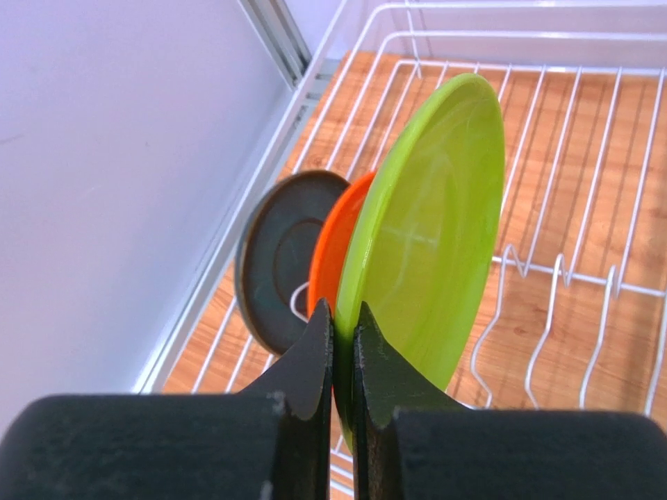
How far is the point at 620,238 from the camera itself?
333mm

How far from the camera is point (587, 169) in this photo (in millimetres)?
365

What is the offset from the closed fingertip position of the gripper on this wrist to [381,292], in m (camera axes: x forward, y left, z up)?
(0.029, -0.015, 0.003)

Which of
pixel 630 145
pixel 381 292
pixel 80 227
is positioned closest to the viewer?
pixel 381 292

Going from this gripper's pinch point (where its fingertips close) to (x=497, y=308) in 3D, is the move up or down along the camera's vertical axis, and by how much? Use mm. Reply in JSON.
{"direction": "down", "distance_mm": 25}

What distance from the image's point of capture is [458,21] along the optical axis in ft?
1.361

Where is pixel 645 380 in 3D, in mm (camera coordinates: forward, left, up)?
(290, -208, -87)

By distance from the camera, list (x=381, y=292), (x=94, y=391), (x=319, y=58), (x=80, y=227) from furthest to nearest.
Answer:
(x=319, y=58)
(x=94, y=391)
(x=80, y=227)
(x=381, y=292)

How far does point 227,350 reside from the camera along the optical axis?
1.348 feet

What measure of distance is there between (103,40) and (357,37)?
25.6 centimetres

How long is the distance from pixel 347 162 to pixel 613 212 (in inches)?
9.45

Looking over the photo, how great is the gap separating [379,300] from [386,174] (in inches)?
2.66

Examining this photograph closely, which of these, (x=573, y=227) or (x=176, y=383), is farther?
(x=176, y=383)

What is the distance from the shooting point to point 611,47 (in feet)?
1.215

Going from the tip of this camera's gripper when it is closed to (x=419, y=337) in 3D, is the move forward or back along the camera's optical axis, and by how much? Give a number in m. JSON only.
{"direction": "forward", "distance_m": 0.060}

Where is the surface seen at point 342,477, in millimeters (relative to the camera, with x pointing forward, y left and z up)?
(94, -2, -48)

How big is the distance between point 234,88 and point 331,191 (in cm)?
23.0

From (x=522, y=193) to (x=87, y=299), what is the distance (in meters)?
0.398

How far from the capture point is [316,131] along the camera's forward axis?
47.7cm

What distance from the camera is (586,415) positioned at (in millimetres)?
32

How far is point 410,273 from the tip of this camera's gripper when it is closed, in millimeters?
56

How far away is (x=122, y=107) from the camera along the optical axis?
40.0 centimetres

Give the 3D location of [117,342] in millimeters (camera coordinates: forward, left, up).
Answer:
(455, 215, -92)

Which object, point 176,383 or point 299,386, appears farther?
point 176,383

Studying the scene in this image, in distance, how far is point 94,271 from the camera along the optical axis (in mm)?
417
